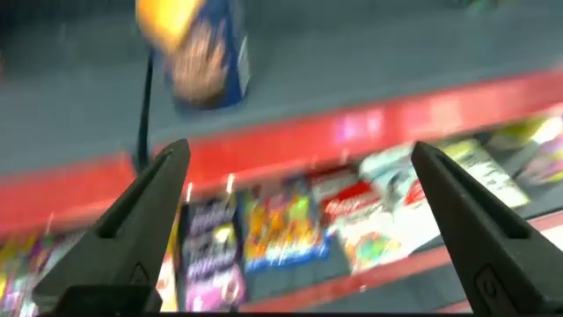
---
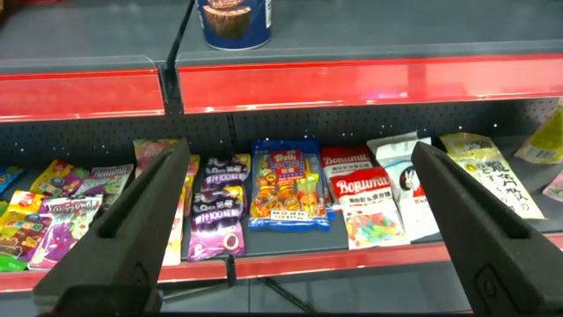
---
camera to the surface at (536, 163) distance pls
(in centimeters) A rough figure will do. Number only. 71
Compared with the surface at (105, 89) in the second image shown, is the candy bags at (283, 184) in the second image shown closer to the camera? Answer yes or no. No
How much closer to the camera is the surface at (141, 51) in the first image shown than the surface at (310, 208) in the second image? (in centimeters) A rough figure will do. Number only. 28
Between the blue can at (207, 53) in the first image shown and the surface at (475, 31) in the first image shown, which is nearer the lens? blue can at (207, 53) in the first image shown
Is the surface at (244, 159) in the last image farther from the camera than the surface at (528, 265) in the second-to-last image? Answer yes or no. Yes
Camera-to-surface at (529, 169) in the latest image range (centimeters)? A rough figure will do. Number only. 70
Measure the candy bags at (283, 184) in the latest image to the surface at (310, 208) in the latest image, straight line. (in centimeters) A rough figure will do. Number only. 8
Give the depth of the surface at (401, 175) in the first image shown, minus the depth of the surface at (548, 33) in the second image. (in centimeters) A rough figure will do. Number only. 35
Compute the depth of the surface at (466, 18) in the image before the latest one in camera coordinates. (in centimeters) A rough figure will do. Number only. 32
